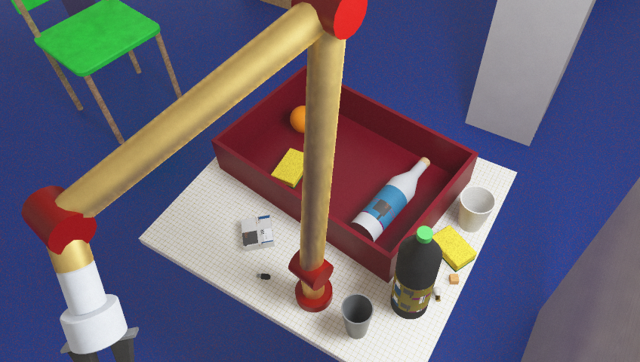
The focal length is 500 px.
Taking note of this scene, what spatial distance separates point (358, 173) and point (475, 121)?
3.958ft

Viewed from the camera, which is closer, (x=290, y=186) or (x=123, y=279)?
(x=290, y=186)

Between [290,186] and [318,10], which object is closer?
[318,10]

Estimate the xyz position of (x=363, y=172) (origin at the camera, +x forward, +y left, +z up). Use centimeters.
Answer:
(142.6, -12.5, 2.5)

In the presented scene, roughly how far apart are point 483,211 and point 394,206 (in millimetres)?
234

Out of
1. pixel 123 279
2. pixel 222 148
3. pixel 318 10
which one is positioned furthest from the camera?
pixel 123 279

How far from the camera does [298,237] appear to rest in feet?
4.28

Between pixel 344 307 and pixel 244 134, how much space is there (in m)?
0.62

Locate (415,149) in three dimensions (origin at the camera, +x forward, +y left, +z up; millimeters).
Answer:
(1443, -278, 91)

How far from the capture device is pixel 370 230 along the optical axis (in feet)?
4.02

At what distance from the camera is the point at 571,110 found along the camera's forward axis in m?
2.48

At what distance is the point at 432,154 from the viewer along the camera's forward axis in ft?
4.62

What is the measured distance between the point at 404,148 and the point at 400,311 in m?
0.52

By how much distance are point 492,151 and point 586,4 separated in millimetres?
768

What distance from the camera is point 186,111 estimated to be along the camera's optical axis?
64.8 cm

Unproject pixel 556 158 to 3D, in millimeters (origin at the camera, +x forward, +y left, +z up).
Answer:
(2294, -1094, 103)

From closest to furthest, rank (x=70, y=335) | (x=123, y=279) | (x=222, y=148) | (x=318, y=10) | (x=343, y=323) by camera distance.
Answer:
1. (x=318, y=10)
2. (x=70, y=335)
3. (x=343, y=323)
4. (x=222, y=148)
5. (x=123, y=279)

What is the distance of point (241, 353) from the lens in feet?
5.92

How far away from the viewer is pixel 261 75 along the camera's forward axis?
0.65 metres

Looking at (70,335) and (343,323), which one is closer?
(70,335)

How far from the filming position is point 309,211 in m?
0.92

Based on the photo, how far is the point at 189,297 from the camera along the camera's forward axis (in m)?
1.95

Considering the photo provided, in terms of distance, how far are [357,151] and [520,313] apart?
37.01 inches
